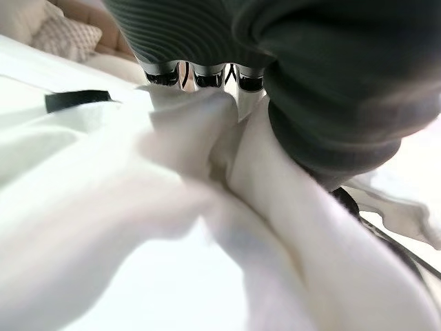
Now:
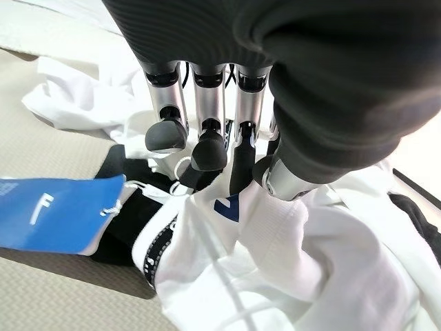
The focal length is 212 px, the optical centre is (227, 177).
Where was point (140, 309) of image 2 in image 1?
out of view
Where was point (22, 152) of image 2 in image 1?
out of view
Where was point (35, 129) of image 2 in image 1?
out of view
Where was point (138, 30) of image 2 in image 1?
on the gripper
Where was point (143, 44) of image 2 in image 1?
on the gripper
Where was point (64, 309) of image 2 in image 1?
out of view
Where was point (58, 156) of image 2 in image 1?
out of view
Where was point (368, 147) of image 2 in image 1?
on the gripper
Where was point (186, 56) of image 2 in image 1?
on the gripper
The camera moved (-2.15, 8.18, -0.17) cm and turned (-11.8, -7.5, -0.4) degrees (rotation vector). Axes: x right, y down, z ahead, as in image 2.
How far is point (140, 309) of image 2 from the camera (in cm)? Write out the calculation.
In image 1: out of view, so can't triangulate
Estimated depth ≈ 11.9 cm
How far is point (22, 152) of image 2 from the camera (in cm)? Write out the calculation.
In image 1: out of view, so can't triangulate
Estimated depth ≈ 16.3 cm
